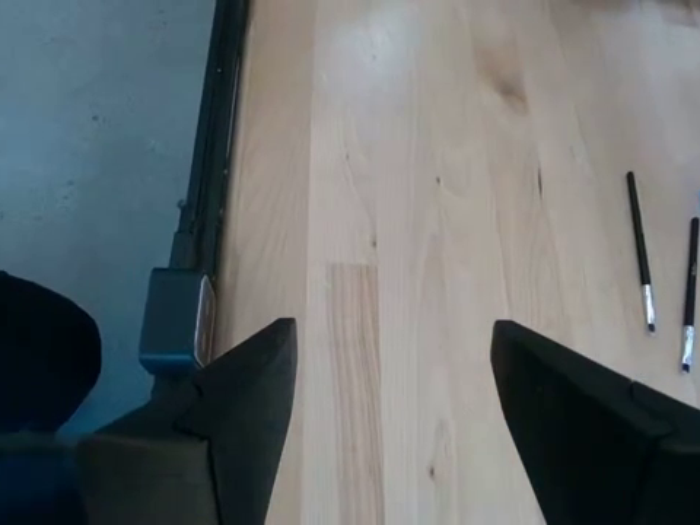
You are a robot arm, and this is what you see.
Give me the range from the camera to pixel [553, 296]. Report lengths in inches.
Roughly 13.3 inches.

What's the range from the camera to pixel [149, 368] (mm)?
I'd estimate 221 millimetres.

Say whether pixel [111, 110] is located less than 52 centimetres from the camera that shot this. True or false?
false

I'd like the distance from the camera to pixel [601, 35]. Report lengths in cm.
46.4 centimetres or so.

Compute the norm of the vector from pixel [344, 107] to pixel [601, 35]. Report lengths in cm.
Just about 29.5 centimetres.

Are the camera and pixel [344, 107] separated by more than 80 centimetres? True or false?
false

